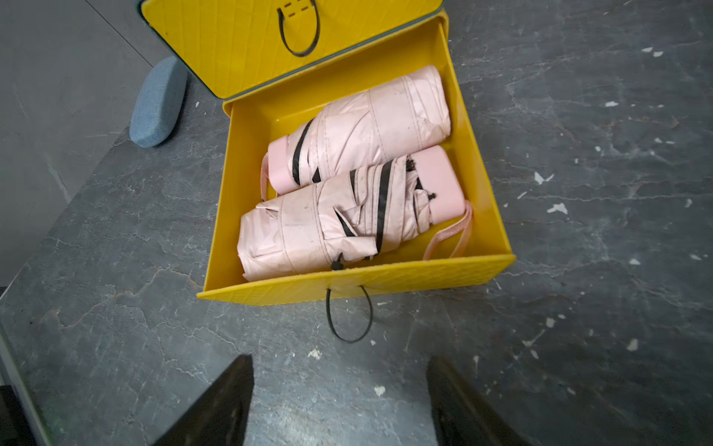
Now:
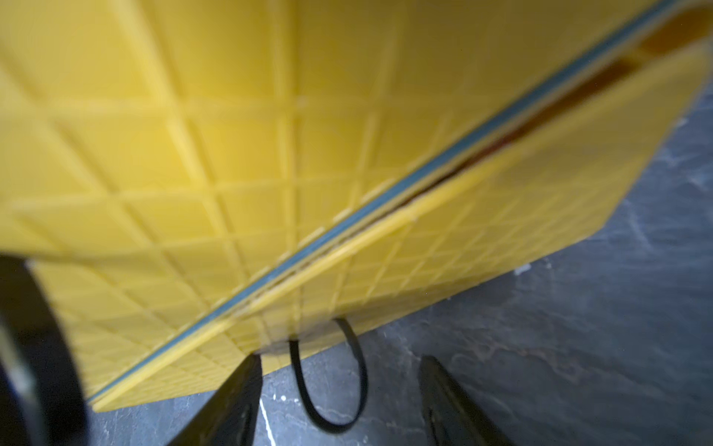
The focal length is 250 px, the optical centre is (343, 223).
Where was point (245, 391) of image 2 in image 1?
on the gripper
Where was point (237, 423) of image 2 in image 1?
on the gripper
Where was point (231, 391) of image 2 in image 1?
on the gripper
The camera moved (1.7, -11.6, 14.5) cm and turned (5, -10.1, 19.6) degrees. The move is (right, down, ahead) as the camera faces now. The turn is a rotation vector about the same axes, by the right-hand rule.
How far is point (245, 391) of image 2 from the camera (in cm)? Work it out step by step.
Same point in image 1: it moves with the camera, so can't triangulate
Estimated depth ≈ 7.3 cm
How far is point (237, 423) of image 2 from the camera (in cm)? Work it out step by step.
Same point in image 1: it moves with the camera, so can't triangulate
Estimated depth ≈ 6.5 cm
